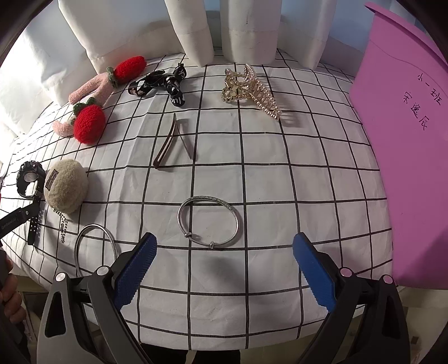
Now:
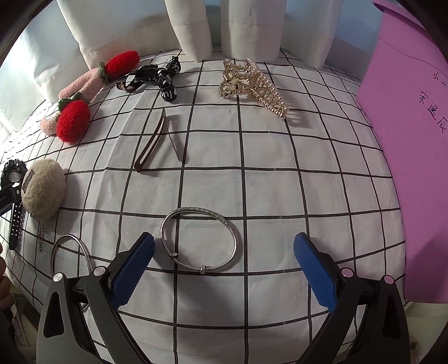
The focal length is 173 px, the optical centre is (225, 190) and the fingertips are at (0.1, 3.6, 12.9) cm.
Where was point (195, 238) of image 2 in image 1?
[205, 221]
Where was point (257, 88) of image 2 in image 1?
[255, 92]
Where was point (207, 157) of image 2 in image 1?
[214, 155]
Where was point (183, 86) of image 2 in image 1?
[189, 91]
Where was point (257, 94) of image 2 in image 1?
[255, 98]
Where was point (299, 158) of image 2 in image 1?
[290, 154]
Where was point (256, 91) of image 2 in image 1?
[254, 96]
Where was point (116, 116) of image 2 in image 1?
[130, 120]
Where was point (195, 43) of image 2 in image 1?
[198, 50]
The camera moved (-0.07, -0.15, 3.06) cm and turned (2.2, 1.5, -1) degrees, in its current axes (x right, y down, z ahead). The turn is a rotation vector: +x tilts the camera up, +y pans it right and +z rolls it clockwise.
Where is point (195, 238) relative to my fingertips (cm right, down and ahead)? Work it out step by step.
In image 1: (205, 221)
Lens distortion: too large to triangulate
Depth ≈ 11.2 cm
Right of the camera = (x − centre x) × depth ÷ focal length = (195 − 225) × 11.2 ÷ 173 = -1.9 cm
Down from the camera = (y − centre y) × depth ÷ focal length = (238 − 190) × 11.2 ÷ 173 = 3.1 cm
Offset = (right, down, depth) − fingertips = (-1.9, 3.1, 11.2) − (0.1, 3.6, 12.9) = (-2.0, -0.5, -1.7) cm
Is that point where the fingertips would close? maybe
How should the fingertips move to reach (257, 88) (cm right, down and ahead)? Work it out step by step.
In image 1: (255, 92)
Lens distortion: too large to triangulate
Depth ≈ 15.6 cm
Right of the camera ≈ 3.4 cm
Down from the camera ≈ -10.7 cm
Offset = (right, down, depth) − fingertips = (3.4, -10.7, 15.6) − (0.1, 3.6, 12.9) = (3.3, -14.3, 2.7) cm
Is that point where the fingertips would close? no
